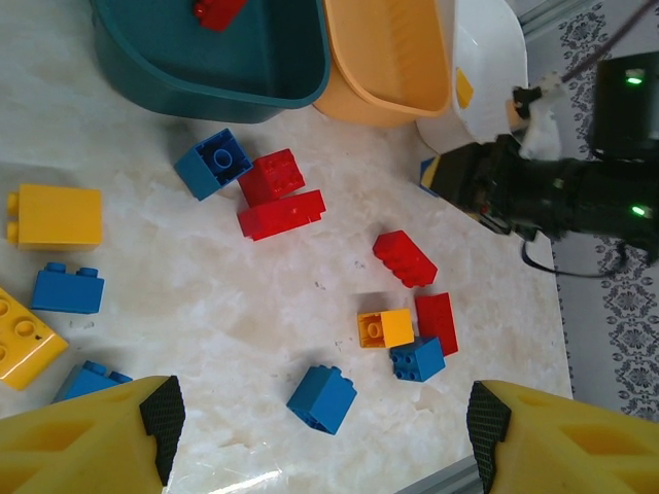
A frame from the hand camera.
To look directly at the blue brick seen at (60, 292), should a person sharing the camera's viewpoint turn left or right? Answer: Left
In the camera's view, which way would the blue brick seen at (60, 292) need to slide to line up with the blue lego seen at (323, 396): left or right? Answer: Right
